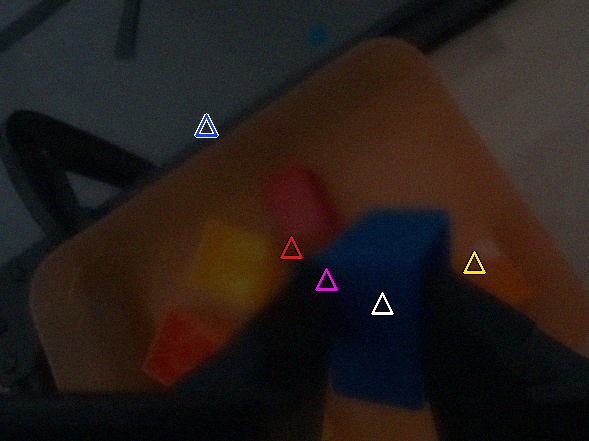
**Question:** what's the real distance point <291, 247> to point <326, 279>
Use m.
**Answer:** 0.148

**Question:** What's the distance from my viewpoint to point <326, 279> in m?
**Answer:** 0.096

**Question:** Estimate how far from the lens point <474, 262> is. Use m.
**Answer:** 0.190

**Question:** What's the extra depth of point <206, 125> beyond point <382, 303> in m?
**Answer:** 1.184

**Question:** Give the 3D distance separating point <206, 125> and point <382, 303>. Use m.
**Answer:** 1.232

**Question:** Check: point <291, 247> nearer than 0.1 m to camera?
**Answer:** No.

